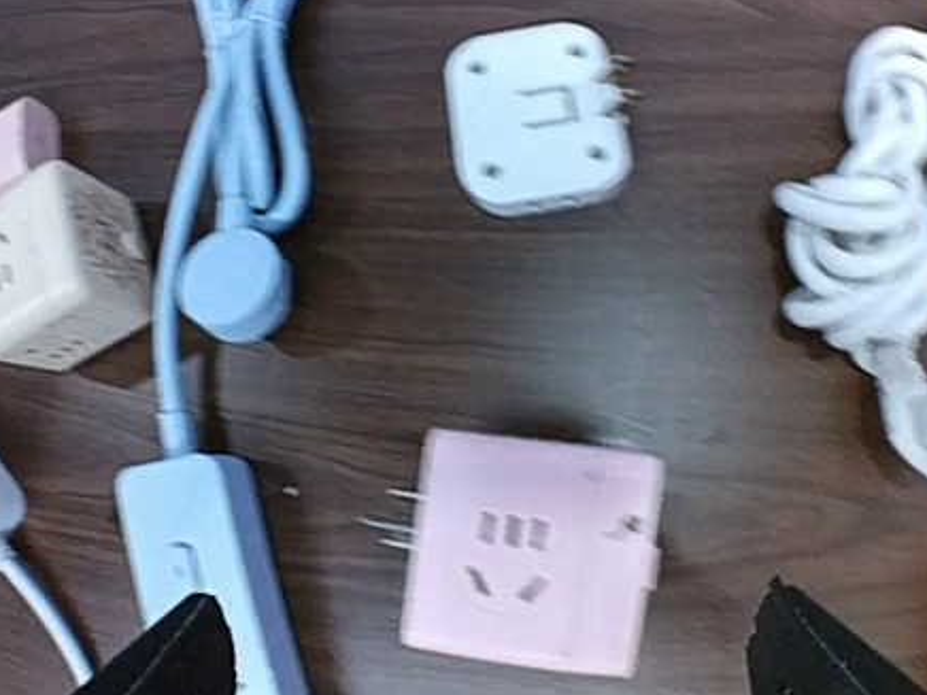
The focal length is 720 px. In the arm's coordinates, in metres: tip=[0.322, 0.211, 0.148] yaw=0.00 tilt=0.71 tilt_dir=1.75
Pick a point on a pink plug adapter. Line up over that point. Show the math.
Pink plug adapter: pixel (534, 562)
Going straight down, the gripper lands at: (541, 562)
Gap right in the image ≈ -0.002 m
Gap up in the image ≈ 0.000 m
Image right, in the arm's axes = (cos(yaw), sin(yaw)) = (cos(0.00), sin(0.00)) = (1.000, 0.000)
Image up, in the arm's axes = (-sin(yaw), cos(yaw)) = (0.000, 1.000)
Move = gap right · image right + gap up · image up = -0.002 · (1.000, 0.000) + 0.000 · (0.000, 1.000) = (-0.002, 0.000) m
New position = tip + move = (0.322, 0.211) + (-0.002, 0.000) = (0.320, 0.211) m
Distance to move = √((-0.002)² + 0.000²) = 0.002 m
Already lined up (within 0.02 m)? 0.002 < 0.02, so yes
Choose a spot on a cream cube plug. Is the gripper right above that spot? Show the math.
Cream cube plug: pixel (52, 258)
Going straight down, the gripper lands at: (541, 562)
Gap right in the image ≈ -0.159 m
Gap up in the image ≈ 0.088 m
Image right, in the arm's axes = (cos(yaw), sin(yaw)) = (cos(0.00), sin(0.00)) = (1.000, 0.000)
Image up, in the arm's axes = (-sin(yaw), cos(yaw)) = (0.000, 1.000)
Move = gap right · image right + gap up · image up = -0.159 · (1.000, 0.000) + 0.088 · (0.000, 1.000) = (-0.159, 0.088) m
New position = tip + move = (0.322, 0.211) + (-0.159, 0.088) = (0.163, 0.299) m
Distance to move = √((-0.159)² + 0.088²) = 0.182 m
Lined up (within 0.02 m)? 0.182 ≥ 0.02, so no
